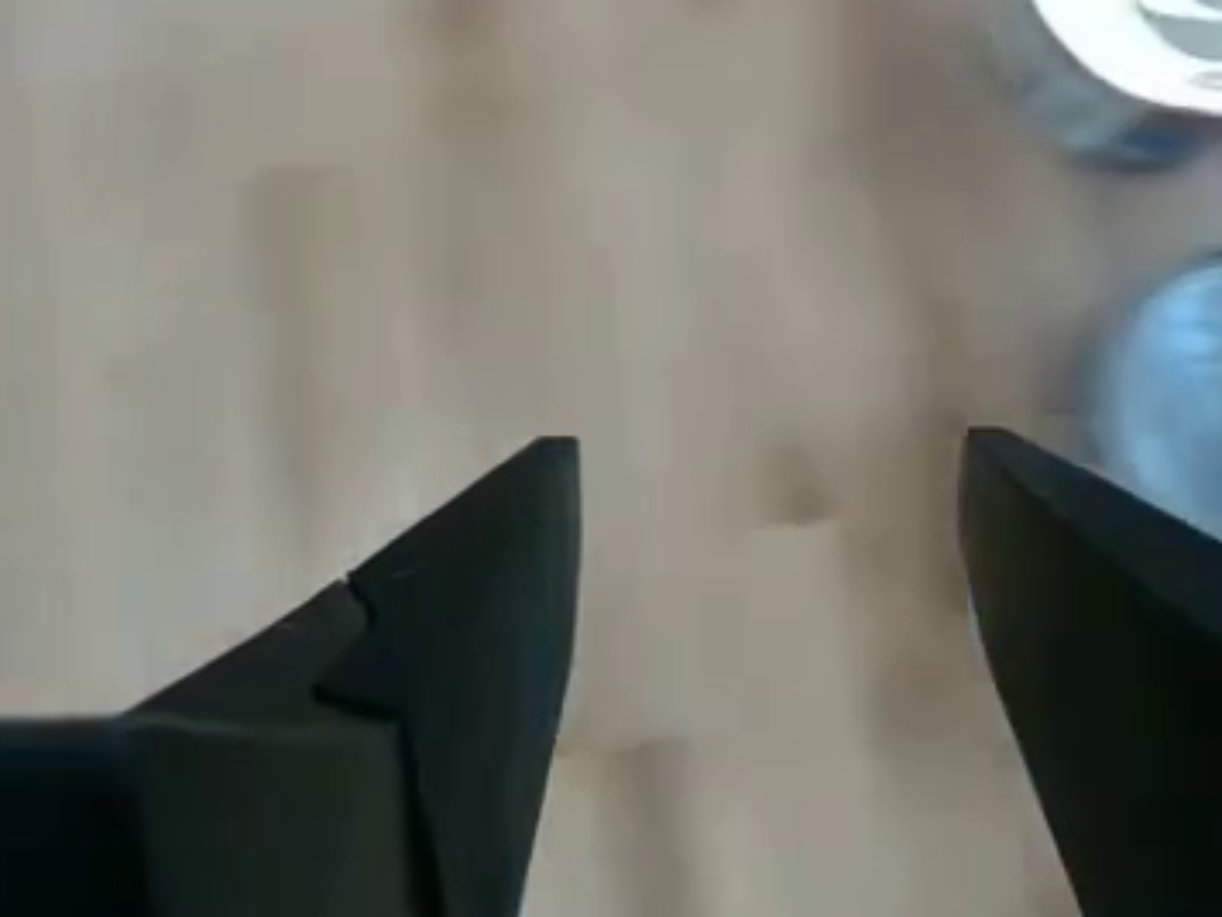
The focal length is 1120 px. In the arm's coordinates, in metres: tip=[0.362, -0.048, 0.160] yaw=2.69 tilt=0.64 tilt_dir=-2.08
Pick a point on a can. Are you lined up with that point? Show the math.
Can: pixel (1185, 8)
Where the gripper would land if lowered vertically: (697, 575)
Error right in the picture ≈ 0.117 m
Error up in the picture ≈ 0.133 m
Picture right, in the arm's axes = (cos(yaw), sin(yaw)) = (cos(2.69), sin(2.69)) = (-0.900, 0.436)
Picture up, in the arm's axes = (-sin(yaw), cos(yaw)) = (-0.436, -0.900)
Move = error right · picture right + error up · picture up = 0.117 · (-0.900, 0.436) + 0.133 · (-0.436, -0.900) = (-0.163, -0.069) m
Goal = tip + move = (0.362, -0.048) + (-0.163, -0.069) = (0.199, -0.117) m
Length of the move = √((-0.163)² + (-0.069)²) = 0.177 m
Lined up (within 0.02 m)? 0.177 ≥ 0.02, so no
